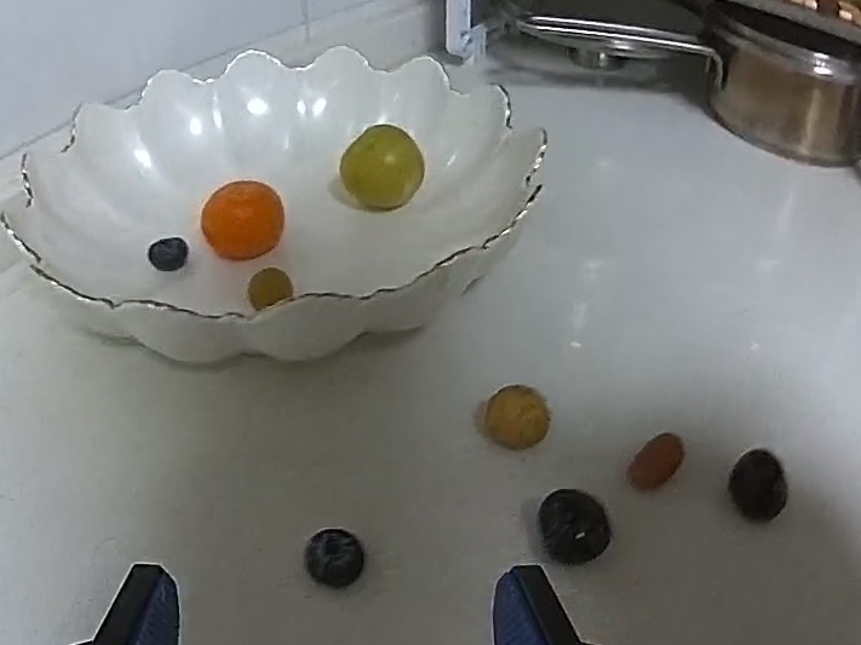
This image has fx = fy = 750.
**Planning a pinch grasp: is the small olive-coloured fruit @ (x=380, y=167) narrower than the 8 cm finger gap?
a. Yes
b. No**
a. Yes

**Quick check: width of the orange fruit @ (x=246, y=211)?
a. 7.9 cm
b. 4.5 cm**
b. 4.5 cm

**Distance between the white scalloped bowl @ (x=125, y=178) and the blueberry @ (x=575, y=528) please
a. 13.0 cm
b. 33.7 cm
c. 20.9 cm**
b. 33.7 cm

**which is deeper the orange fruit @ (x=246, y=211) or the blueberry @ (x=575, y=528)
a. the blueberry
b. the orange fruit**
b. the orange fruit

